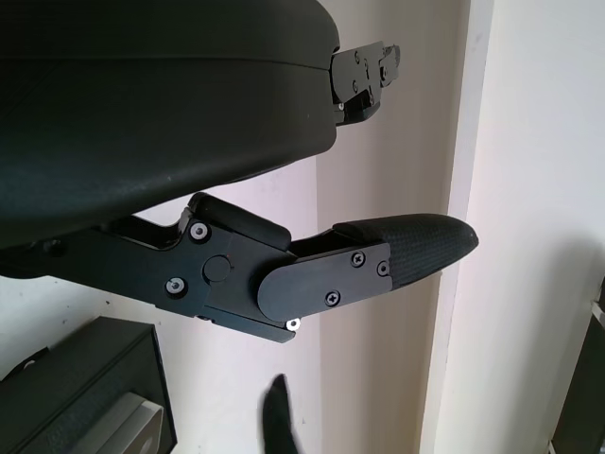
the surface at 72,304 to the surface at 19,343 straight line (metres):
0.02
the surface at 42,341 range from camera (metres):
0.14
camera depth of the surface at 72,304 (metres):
0.15
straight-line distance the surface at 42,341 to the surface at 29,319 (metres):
0.01
